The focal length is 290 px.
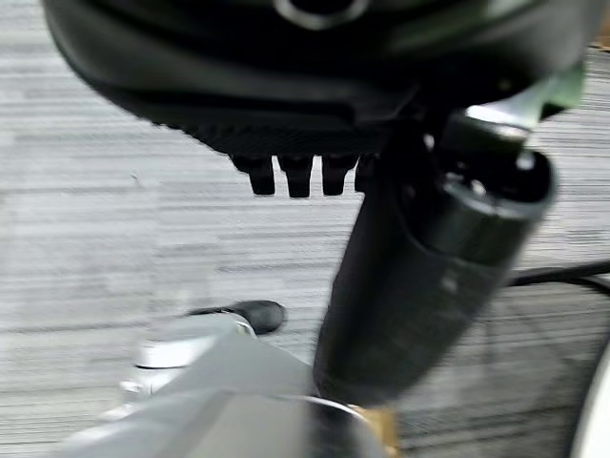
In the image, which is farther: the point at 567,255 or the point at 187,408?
the point at 567,255

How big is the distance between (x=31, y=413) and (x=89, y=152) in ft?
1.693

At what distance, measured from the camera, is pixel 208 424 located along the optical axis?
16.1cm

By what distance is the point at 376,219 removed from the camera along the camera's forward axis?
2.40 inches

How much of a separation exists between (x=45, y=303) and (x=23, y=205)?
21.1cm

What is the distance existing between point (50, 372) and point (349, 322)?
2.340 ft

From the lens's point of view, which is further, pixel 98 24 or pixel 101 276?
pixel 101 276

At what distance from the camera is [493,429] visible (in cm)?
59.2

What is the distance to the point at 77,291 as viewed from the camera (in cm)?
56.4

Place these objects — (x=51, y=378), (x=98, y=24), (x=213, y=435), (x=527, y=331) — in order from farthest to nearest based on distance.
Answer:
(x=527, y=331) > (x=51, y=378) > (x=213, y=435) > (x=98, y=24)

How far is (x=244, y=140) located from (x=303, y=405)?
0.153 m

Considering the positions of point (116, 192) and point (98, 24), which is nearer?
point (98, 24)

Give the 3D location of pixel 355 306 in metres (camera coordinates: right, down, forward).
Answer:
(0.009, 0.016, 0.070)

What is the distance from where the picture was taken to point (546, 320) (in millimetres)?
662

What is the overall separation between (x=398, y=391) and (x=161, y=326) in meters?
0.598

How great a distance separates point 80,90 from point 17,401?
0.652 metres

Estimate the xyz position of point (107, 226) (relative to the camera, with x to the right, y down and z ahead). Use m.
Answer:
(-0.435, -0.030, 0.597)

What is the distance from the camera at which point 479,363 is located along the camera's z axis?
0.623 m

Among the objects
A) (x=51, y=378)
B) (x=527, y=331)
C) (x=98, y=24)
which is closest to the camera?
(x=98, y=24)

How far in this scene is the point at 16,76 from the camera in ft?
2.130

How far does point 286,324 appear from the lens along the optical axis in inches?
23.12

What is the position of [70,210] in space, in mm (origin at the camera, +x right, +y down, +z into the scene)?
(-512, -64, 597)

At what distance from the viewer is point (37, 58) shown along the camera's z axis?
66.9cm
